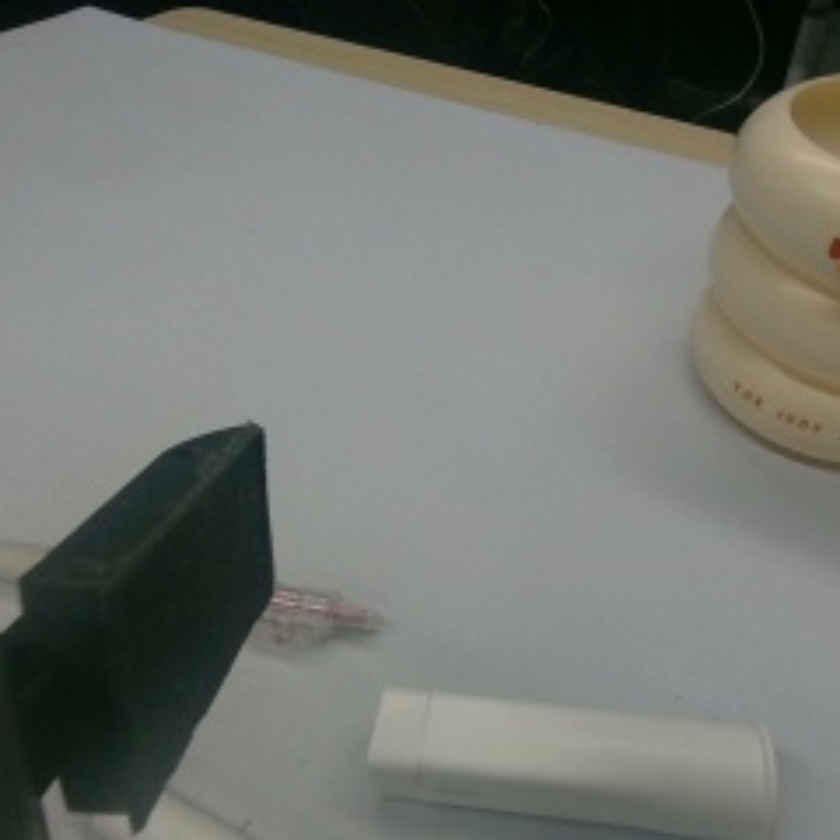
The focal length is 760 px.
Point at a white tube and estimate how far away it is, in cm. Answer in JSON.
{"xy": [659, 775], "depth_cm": 15.8}
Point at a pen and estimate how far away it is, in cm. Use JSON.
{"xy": [309, 614], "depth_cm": 20.3}
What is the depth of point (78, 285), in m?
0.33
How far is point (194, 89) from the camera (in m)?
0.48
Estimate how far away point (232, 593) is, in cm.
8.5
